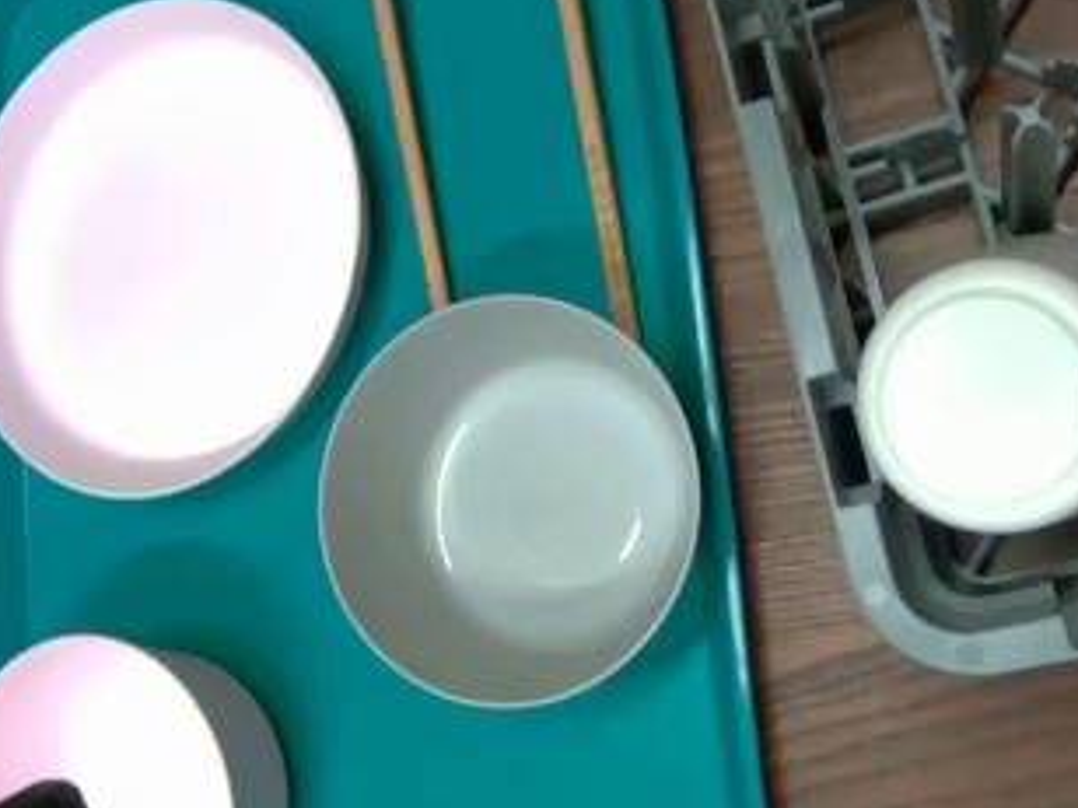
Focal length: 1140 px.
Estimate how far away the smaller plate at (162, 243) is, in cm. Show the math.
Actual size: about 18.3 cm
Edge pixels: (159, 1), (159, 491)
Apparent size = 491 - 1 = 490 px
Depth = focal length * actual size / apparent size = 1140 * 18.3 / 490 = 42.6 cm
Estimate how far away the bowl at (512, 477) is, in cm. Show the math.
Actual size: about 12.2 cm
Edge pixels: (511, 299), (511, 704)
Apparent size = 704 - 299 = 405 px
Depth = focal length * actual size / apparent size = 1140 * 12.2 / 405 = 34.3 cm
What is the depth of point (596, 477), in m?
0.365
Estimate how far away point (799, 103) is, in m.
0.315
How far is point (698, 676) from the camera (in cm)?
35.4
